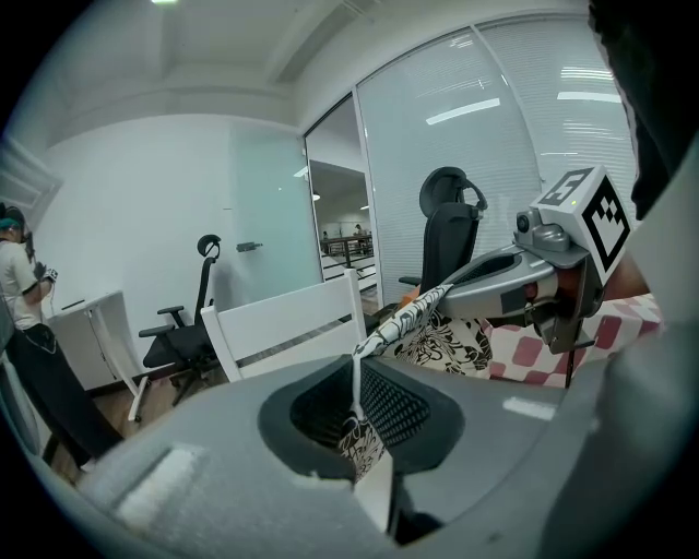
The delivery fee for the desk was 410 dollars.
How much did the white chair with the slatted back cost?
The photo can't show its price.

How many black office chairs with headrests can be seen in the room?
There are two of them.

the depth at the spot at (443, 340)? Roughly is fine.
149 mm

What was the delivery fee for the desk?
410 dollars

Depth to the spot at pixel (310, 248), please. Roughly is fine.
1918 mm

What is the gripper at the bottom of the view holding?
It is holding a piece of black-and-white patterned fabric.

